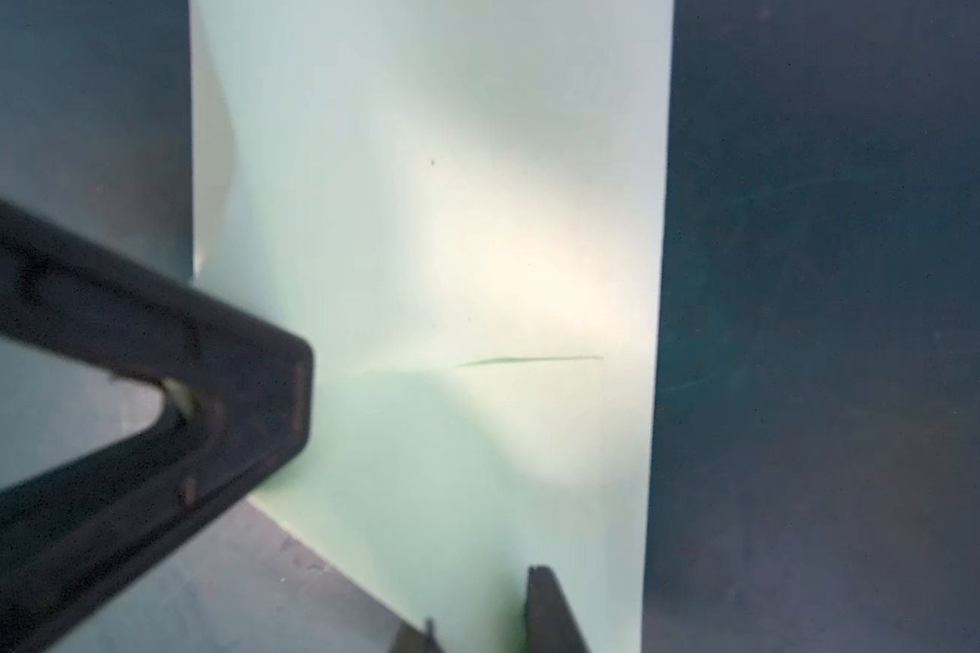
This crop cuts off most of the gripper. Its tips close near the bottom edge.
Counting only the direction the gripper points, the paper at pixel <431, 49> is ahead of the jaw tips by 5cm.
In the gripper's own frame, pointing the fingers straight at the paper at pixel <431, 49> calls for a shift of 1cm left and 9cm up.
